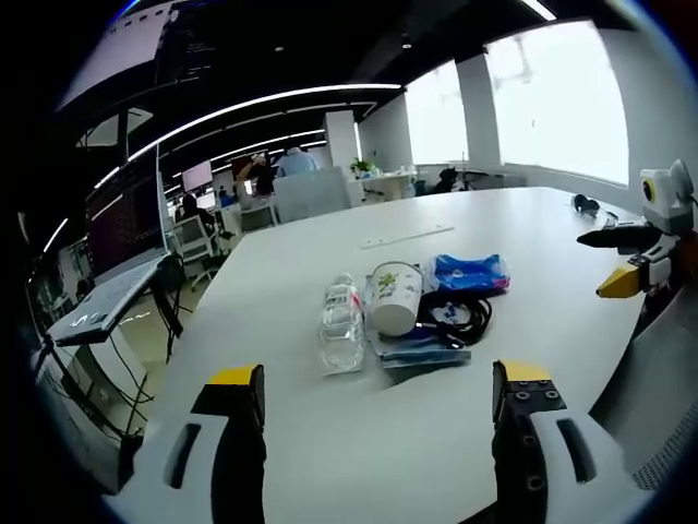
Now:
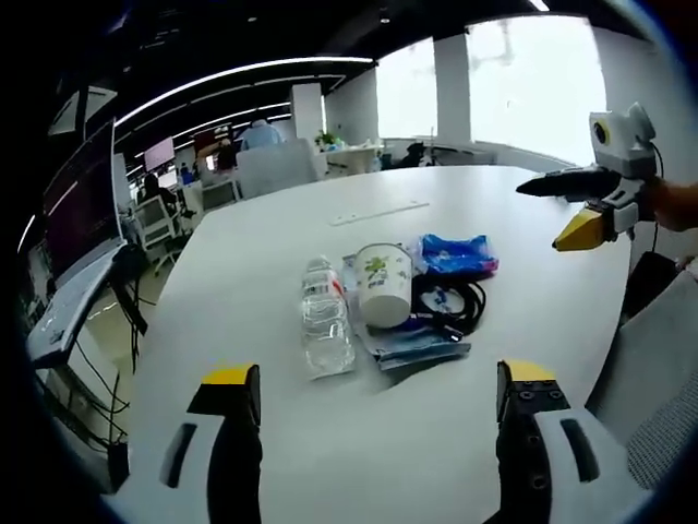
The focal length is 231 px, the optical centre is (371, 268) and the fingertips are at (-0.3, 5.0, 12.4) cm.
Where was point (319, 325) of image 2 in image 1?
[336, 330]
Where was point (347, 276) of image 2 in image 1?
[367, 292]
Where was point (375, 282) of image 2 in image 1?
[385, 294]
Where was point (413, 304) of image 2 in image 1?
[420, 315]
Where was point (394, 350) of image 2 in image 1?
[396, 352]
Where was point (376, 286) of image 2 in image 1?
[385, 297]
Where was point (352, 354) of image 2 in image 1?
[361, 355]
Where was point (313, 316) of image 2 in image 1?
[331, 322]
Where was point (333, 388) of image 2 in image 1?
[342, 384]
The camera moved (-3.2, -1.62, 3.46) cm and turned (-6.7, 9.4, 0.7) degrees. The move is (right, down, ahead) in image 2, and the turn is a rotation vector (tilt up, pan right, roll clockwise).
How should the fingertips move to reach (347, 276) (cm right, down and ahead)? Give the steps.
Same point in image 1: (367, 292)
Lens distortion: small
Without the rotation = (367, 292) rotated by (6.7, -9.4, -0.7) degrees = (329, 265)
Shift in x = 329 - 347 = -18 px
Pixels from centre = 329 - 371 = -42 px
Depth = (focal length * move right - pixels from centre * move ahead) / shift = (231 * (-3.2) - (-42) * 3.46) / (-18) = (-739.2 - (-145.32)) / (-18) = -593.88 / (-18) = 33.0 cm
Right of the camera = (x - centre x) * depth / focal length = (347 - 371) * 33.0 / 231 = -3.4 cm
Down from the camera = (y - centre y) * depth / focal length = (276 - 268) * 33.0 / 231 = 1.1 cm
Offset = (right, down, depth) - fingertips = (-3.4, 1.1, 33.0) - (-0.3, 5.0, 12.4) = (-3.1, -3.9, 20.6) cm
Between the fingers? no
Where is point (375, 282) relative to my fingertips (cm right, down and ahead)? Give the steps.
Same point in image 1: (385, 294)
Lens distortion: small
Without the rotation = (385, 294) rotated by (6.7, -9.4, -0.7) degrees = (347, 267)
Shift in x = 347 - 375 = -28 px
Pixels from centre = 347 - 371 = -24 px
Depth = (focal length * move right - pixels from centre * move ahead) / shift = (231 * (-3.2) - (-24) * 3.46) / (-28) = (-739.2 - (-83.04)) / (-28) = -656.16 / (-28) = 23.4 cm
Right of the camera ≈ 0.5 cm
Down from the camera ≈ 1.3 cm
Offset = (right, down, depth) - fingertips = (0.5, 1.3, 23.4) - (-0.3, 5.0, 12.4) = (0.8, -3.7, 11.0) cm
Between the fingers? no
